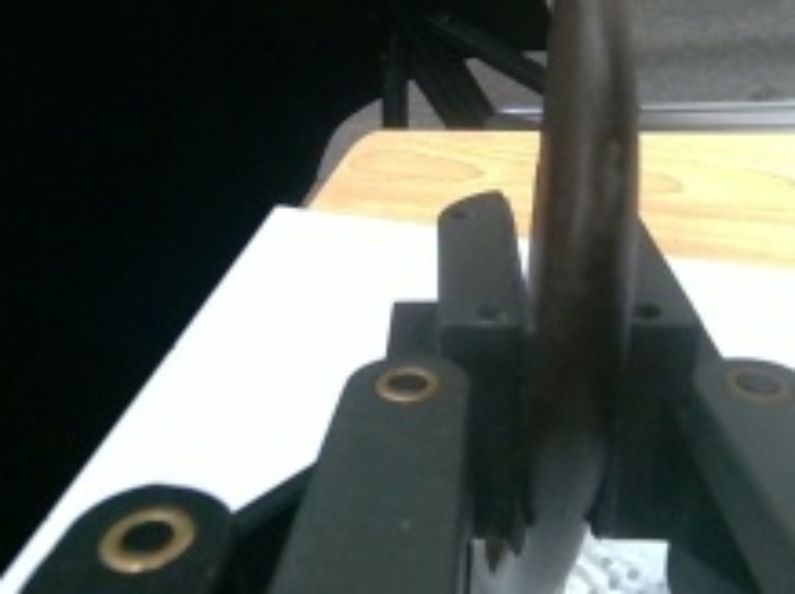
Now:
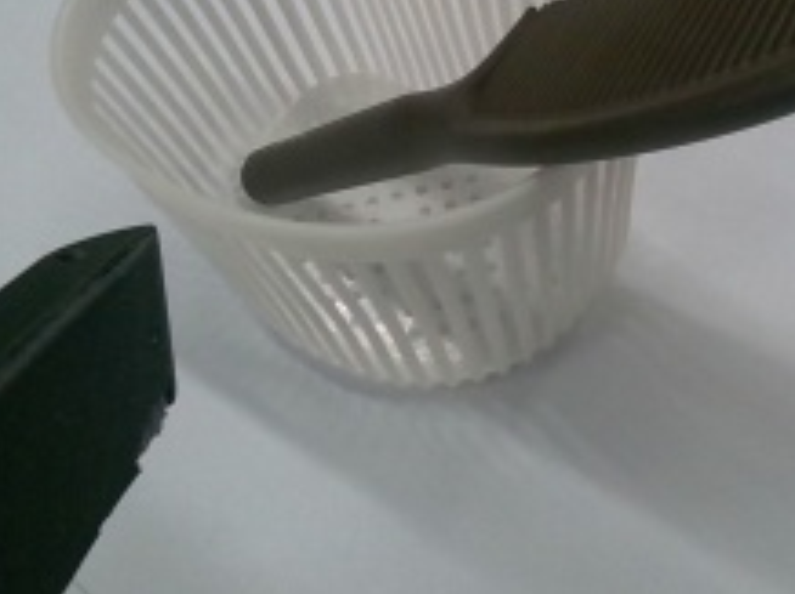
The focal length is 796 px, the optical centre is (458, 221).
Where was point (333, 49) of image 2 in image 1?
hidden
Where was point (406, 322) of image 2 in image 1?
out of view
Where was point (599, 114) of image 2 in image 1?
out of view
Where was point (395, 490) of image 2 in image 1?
out of view
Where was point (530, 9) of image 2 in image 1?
hidden
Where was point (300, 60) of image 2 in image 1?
hidden
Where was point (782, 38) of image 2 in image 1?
out of view
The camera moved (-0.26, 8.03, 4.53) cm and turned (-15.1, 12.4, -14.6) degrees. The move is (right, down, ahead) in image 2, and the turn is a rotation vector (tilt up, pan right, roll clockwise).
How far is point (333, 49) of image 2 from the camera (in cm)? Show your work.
Same point in image 1: hidden, so can't triangulate
Estimated depth ~ 26.2 cm
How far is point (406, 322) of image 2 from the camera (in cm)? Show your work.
Same point in image 1: out of view, so can't triangulate
Estimated depth ~ 17.9 cm
